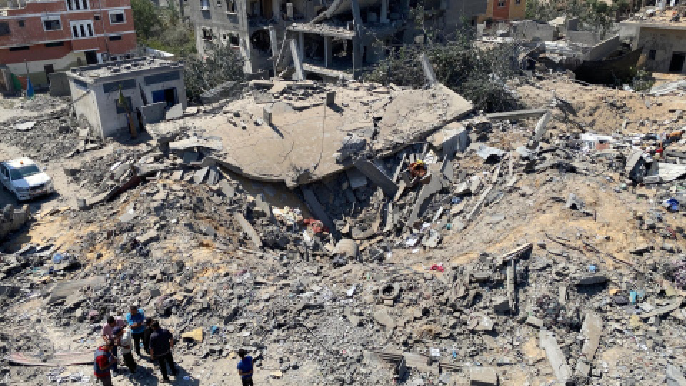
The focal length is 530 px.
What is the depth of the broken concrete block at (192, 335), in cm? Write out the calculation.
Opposite edges: (181, 337), (203, 331)
Physical size ~ 39.0 cm
Size in pixels = sqrt((203 - 181)**2 + (337 - 331)**2) = 23 px
Distance = focal length * physical size / size in pixels = 530 * 39.0 / 23 = 898.7 cm
